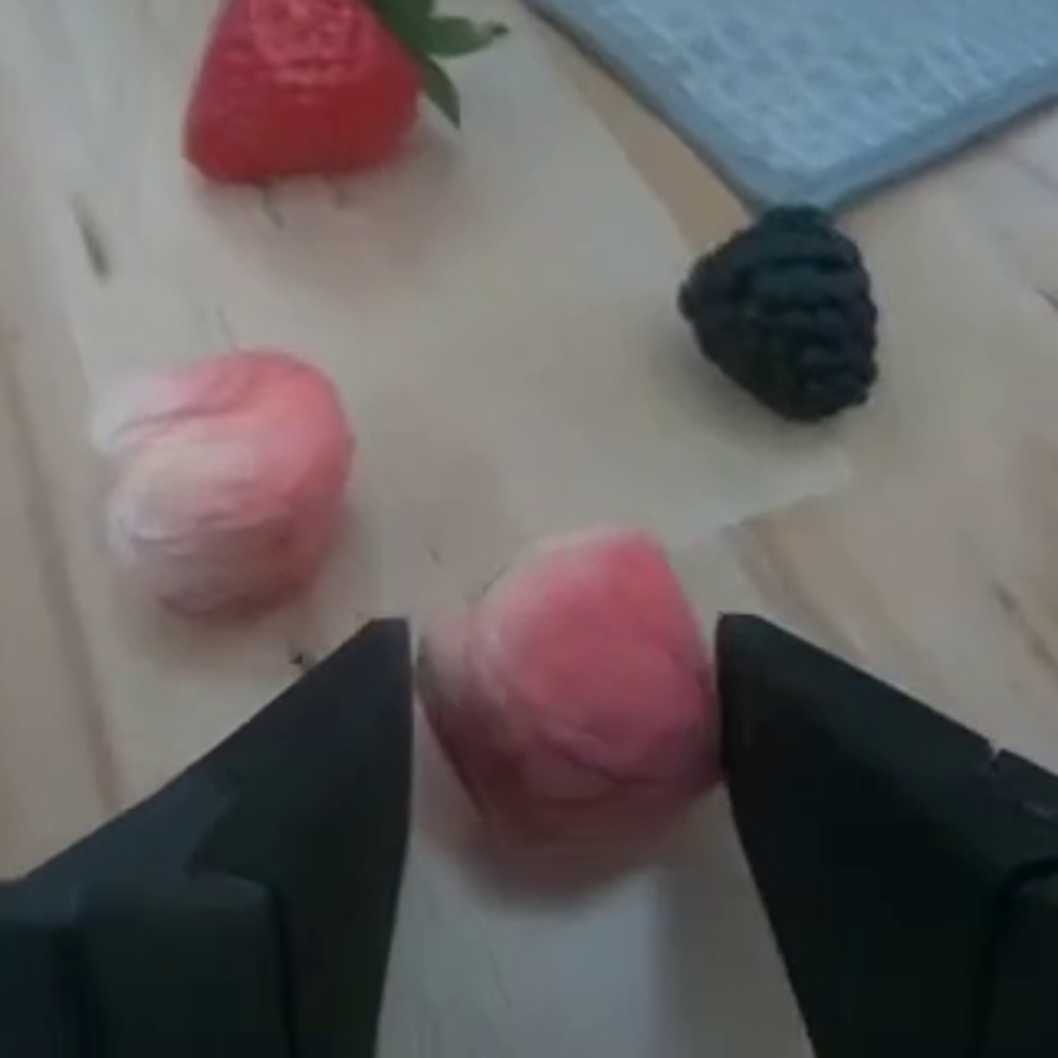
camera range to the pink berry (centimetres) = 10.1
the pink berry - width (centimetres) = 2.9
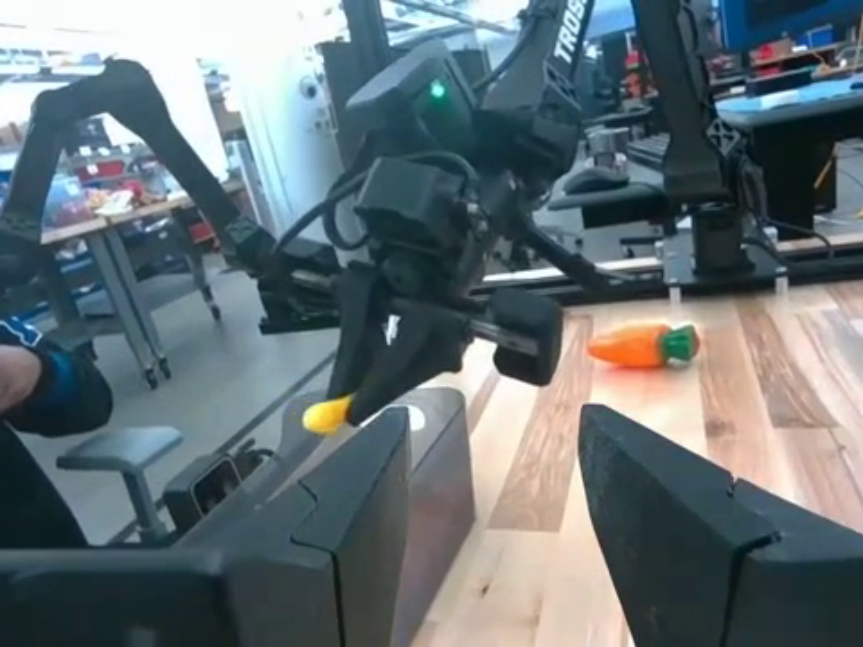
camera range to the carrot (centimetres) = 50.9
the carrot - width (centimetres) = 3.9
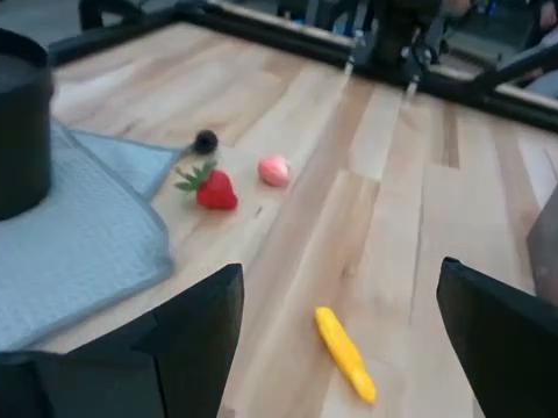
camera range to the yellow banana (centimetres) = 23.4
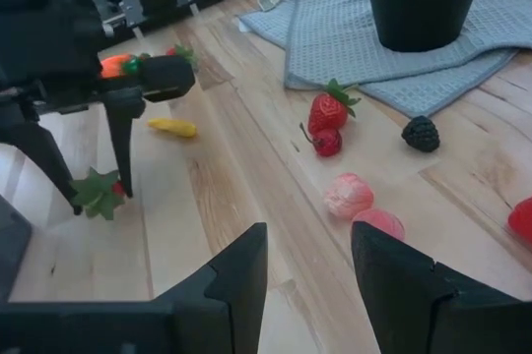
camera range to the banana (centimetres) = 32.1
